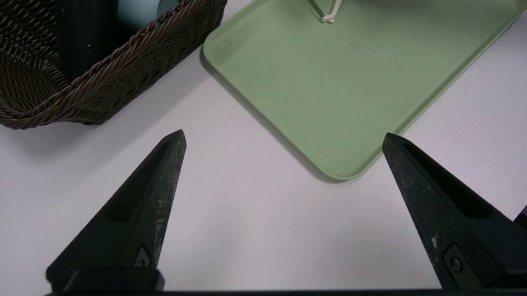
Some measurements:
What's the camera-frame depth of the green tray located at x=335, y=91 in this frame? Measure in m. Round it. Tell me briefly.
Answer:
0.33 m, roughly.
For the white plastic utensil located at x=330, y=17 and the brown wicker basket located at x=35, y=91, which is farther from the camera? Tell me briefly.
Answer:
The white plastic utensil is more distant.
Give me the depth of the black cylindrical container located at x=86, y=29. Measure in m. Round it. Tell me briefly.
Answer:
Close to 0.28 m.
